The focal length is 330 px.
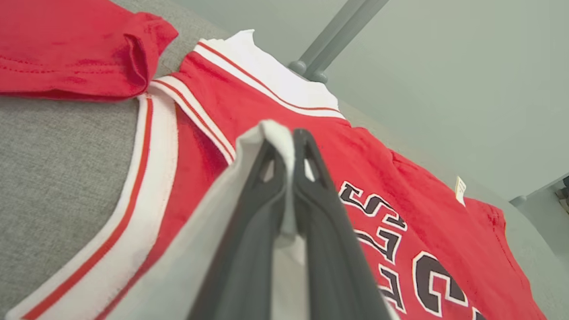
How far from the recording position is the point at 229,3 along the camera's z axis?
0.582m

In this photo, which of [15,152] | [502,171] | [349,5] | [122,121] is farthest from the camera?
[502,171]

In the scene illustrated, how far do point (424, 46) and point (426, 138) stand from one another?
0.290 metres

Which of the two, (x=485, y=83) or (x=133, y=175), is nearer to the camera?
(x=133, y=175)

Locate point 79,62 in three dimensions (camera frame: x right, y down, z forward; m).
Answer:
(-0.102, -0.048, 0.156)

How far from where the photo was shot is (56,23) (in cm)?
15.4

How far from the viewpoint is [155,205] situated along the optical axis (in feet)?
0.527

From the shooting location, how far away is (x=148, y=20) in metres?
0.182

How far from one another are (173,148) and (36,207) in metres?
0.069

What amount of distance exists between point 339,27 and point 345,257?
604 mm

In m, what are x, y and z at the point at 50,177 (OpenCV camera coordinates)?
(-0.101, 0.008, 0.139)

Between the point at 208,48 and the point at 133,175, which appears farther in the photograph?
the point at 208,48

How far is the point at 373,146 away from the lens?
298mm

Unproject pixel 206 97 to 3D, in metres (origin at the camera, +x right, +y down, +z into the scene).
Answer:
(-0.052, -0.042, 0.217)

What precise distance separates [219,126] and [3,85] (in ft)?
0.360

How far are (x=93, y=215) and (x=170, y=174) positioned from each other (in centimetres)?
4.2

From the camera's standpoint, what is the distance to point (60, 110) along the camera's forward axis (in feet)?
0.515

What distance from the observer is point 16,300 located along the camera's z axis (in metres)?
0.113

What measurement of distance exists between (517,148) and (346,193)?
0.901m

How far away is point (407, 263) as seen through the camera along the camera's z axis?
242 millimetres

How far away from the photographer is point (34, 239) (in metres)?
0.125

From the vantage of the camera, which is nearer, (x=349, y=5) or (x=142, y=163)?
(x=142, y=163)

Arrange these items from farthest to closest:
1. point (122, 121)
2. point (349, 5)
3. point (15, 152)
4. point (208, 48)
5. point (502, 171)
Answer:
point (502, 171) > point (349, 5) > point (208, 48) > point (122, 121) > point (15, 152)
